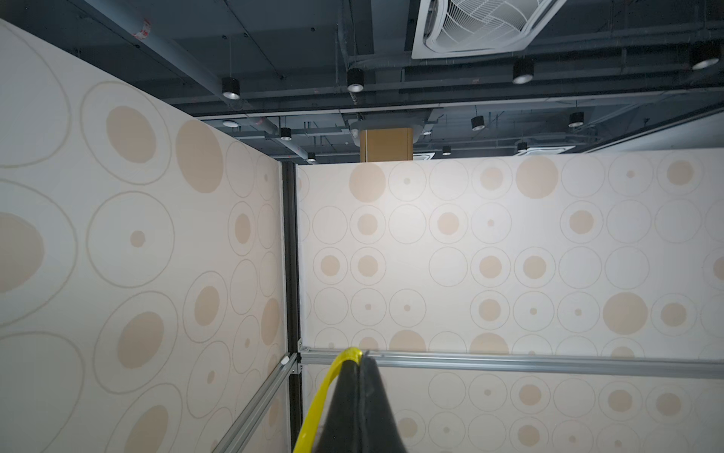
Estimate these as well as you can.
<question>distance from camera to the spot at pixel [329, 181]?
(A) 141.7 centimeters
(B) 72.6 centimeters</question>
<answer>(B) 72.6 centimeters</answer>
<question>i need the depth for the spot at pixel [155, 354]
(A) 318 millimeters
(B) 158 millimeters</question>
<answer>(A) 318 millimeters</answer>
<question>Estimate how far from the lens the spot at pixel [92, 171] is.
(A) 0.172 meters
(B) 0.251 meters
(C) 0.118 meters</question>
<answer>(B) 0.251 meters</answer>
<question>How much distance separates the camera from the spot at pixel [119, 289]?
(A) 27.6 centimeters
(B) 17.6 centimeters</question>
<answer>(A) 27.6 centimeters</answer>
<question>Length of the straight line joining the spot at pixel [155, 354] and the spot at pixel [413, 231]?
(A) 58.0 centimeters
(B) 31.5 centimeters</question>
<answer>(A) 58.0 centimeters</answer>
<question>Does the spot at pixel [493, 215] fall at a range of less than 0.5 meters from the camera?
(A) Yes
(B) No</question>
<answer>(B) No</answer>
